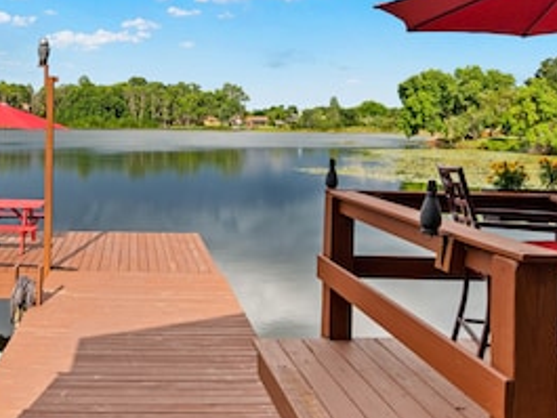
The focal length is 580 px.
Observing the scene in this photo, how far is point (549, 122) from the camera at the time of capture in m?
37.6

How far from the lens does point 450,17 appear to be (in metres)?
3.76

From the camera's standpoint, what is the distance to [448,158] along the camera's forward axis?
33597mm

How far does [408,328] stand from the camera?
2.19 metres

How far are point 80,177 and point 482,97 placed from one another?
33877 mm

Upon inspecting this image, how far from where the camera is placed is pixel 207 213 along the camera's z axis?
1836 cm

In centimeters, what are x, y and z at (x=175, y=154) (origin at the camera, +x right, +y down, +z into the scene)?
(-735, -385, 4035)

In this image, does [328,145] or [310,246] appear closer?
[310,246]

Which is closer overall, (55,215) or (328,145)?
(55,215)

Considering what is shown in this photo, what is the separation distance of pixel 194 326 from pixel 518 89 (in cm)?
4485

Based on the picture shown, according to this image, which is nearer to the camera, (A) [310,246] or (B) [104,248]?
(B) [104,248]

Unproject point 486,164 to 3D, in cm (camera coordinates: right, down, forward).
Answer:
(924, -228, 2985)

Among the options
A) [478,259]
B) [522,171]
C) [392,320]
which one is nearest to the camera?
[478,259]

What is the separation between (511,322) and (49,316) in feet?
14.5

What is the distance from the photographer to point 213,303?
5934 mm

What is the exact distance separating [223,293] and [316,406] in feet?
12.5

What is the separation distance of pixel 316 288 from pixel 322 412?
341 inches

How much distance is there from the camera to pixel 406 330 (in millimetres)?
2206

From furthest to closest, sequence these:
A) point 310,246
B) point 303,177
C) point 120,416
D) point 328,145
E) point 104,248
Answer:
point 328,145
point 303,177
point 310,246
point 104,248
point 120,416

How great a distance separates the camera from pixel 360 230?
55.5 feet

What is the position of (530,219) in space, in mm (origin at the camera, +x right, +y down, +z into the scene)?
(1287, 23, 3527)

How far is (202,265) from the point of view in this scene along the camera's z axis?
7.62m

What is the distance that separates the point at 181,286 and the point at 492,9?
4.16 metres
